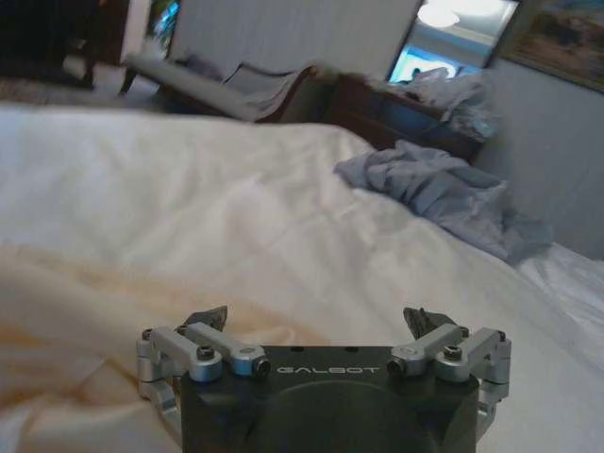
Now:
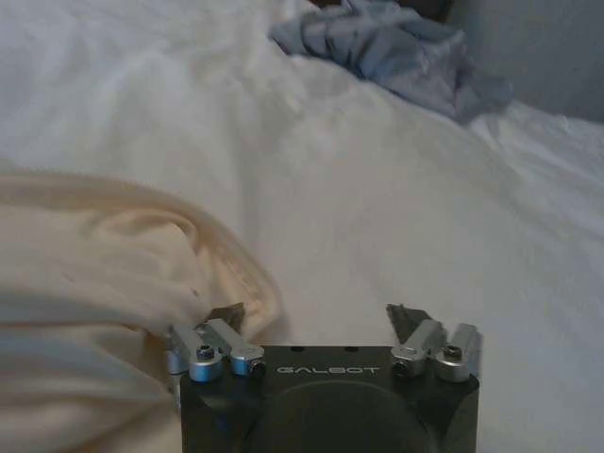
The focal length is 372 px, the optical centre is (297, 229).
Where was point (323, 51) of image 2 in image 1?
[381, 187]
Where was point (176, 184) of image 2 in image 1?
[282, 311]
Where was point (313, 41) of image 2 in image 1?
[375, 178]
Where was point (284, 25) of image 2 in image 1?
[349, 163]
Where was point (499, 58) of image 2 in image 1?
[528, 196]
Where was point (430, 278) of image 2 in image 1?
[522, 437]
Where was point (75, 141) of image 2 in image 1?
[198, 261]
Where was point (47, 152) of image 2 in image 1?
[178, 270]
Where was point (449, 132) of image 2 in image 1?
[504, 274]
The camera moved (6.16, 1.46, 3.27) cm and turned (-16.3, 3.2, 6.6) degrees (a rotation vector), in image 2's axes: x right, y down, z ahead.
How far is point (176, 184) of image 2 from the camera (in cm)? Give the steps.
In image 1: (282, 311)
Lens distortion: small
With the camera's turn undone = (282, 311) rotated by (16.3, -3.2, -6.6) degrees = (265, 206)
Disparity in x = 265 - 176 = 89 px
Pixels from centre = 265 - 297 = -32 px
Depth = (focal length · move right - pixels from centre · move ahead) / disparity = (372 · 6.16 - (-32) · 3.27) / 89 = (2291.52 - (-104.64)) / 89 = 2396.16 / 89 = 26.9 cm
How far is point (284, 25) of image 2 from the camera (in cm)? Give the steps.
In image 1: (349, 163)
Lens distortion: small
With the camera's turn undone = (349, 163) rotated by (16.3, -3.2, -6.6) degrees = (317, 41)
Disparity in x = 317 - 284 = 33 px
Pixels from centre = 317 - 297 = 20 px
Depth = (focal length · move right - pixels from centre · move ahead) / disparity = (372 · 6.16 - 20 · 3.27) / 33 = (2291.52 - 65.4) / 33 = 2226.12 / 33 = 67.5 cm
